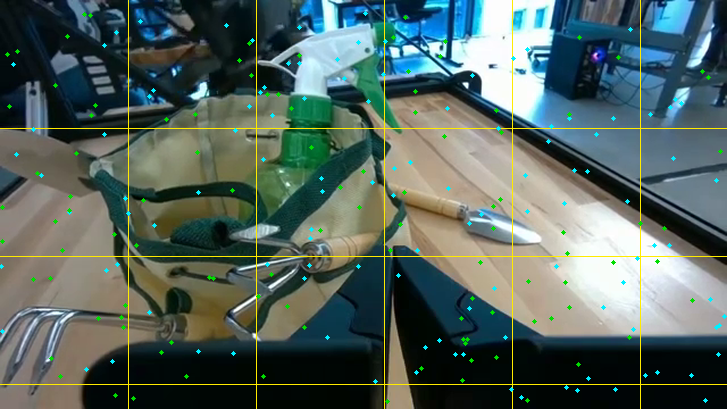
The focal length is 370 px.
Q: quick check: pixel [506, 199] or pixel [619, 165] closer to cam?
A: pixel [506, 199]
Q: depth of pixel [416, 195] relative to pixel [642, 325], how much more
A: 14.8 centimeters
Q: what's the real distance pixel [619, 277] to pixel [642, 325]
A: 5.0 centimeters
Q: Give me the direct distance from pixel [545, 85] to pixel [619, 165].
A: 147.7 centimeters
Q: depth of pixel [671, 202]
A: 36.4 centimeters
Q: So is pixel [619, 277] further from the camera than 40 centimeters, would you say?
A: no
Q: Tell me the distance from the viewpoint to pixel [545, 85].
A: 340.8 centimeters
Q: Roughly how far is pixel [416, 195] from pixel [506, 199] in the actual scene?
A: 10.3 centimeters
